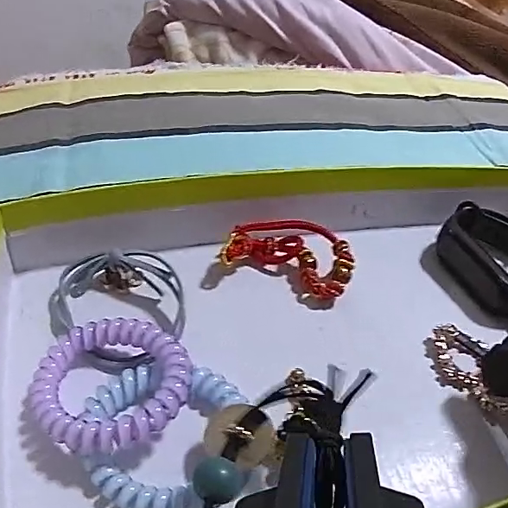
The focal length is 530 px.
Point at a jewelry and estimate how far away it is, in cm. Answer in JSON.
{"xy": [269, 250], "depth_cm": 21.7}
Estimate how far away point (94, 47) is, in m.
1.111
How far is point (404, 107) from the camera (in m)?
0.371
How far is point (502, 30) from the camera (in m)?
0.680
